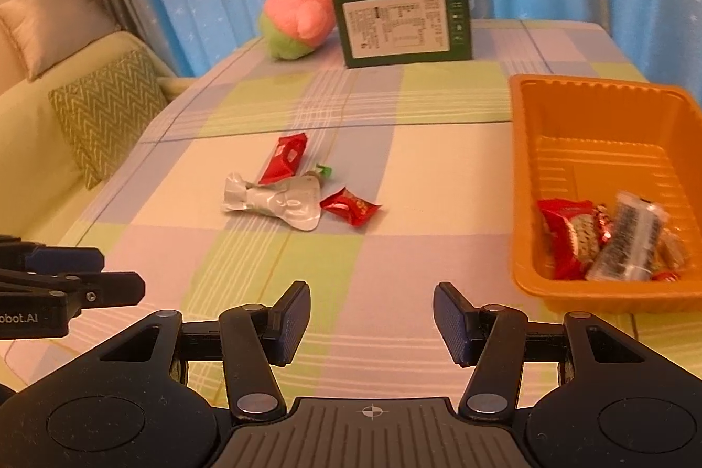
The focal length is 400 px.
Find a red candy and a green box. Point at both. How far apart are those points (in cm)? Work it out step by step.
Red candy: pixel (342, 204), depth ≈ 35.8 cm
Green box: pixel (414, 17), depth ≈ 54.6 cm
Offset in the image plane ≈ 29.2 cm
Depth offset = 54.6 − 35.8 = 18.8 cm
Straight-line distance = √(offset in the image plane² + depth offset²) = √(29.2² + 18.8²) = 34.7 cm
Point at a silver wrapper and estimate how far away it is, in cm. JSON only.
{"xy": [292, 199], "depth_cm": 37.0}
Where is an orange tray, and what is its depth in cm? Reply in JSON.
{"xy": [586, 140], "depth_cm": 38.7}
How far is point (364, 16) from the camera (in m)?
0.559
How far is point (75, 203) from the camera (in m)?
1.103
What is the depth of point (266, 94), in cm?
60.3
